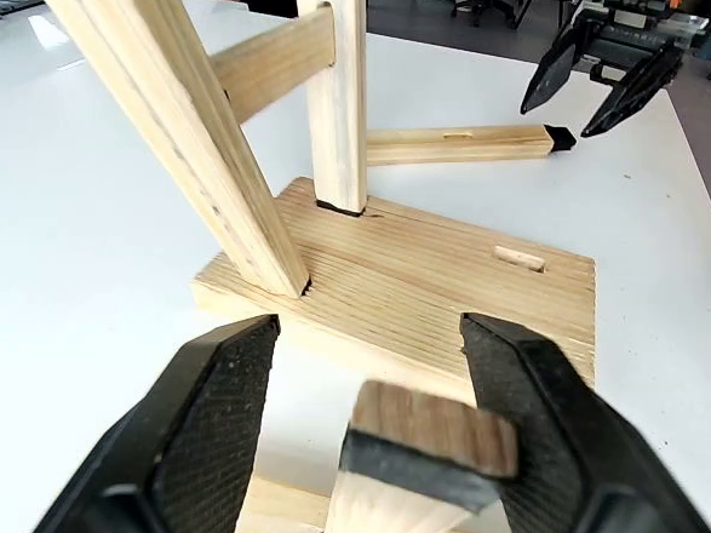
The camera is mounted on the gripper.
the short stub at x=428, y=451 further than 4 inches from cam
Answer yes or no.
No.
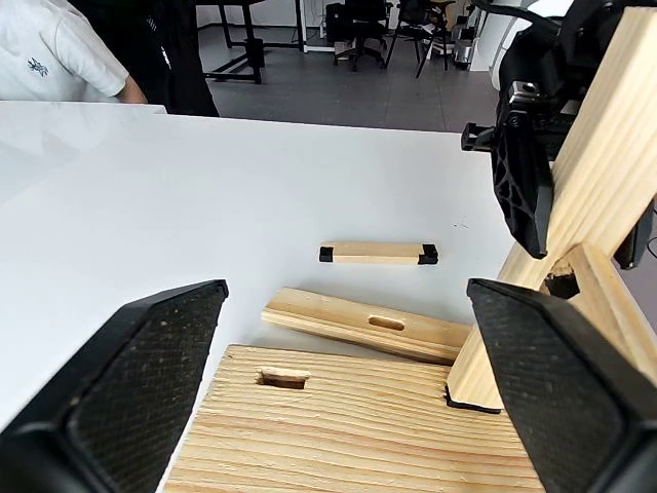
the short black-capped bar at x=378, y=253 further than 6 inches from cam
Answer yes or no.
Yes.
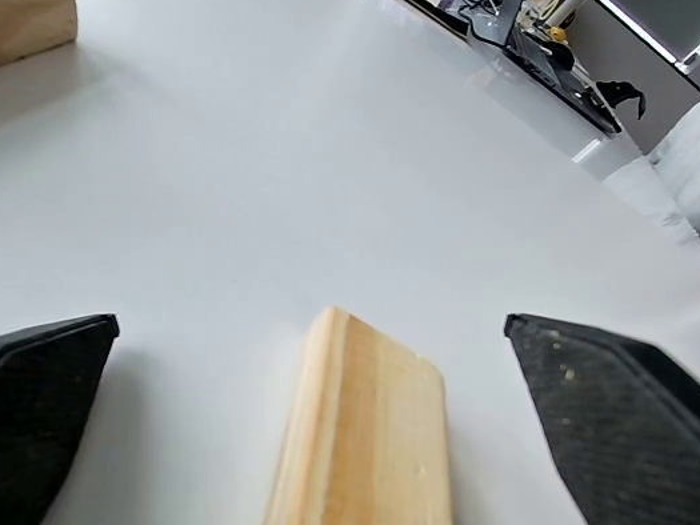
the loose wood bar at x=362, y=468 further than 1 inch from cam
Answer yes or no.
Yes.
